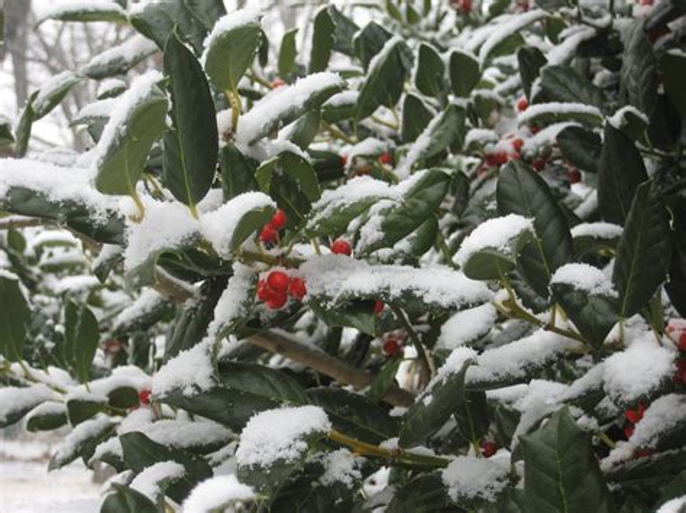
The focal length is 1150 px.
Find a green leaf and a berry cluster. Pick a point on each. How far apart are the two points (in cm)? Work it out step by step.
Green leaf: at (188, 127), depth ~ 45.3 cm
Berry cluster: at (280, 289), depth ~ 48.2 cm
Offset in the image plane ~ 7.3 cm
Depth offset = 48.2 - 45.3 = 2.9 cm
Distance = sqrt(offset in the image plane**2 + depth offset**2) = sqrt(7.3**2 + 2.9**2) = 7.9 cm
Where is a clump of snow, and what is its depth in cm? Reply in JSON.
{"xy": [390, 282], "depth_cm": 48.4}
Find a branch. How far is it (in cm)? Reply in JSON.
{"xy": [326, 364], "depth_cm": 59.2}
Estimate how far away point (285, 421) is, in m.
0.46
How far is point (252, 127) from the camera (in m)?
0.51
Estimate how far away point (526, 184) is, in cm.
50.4
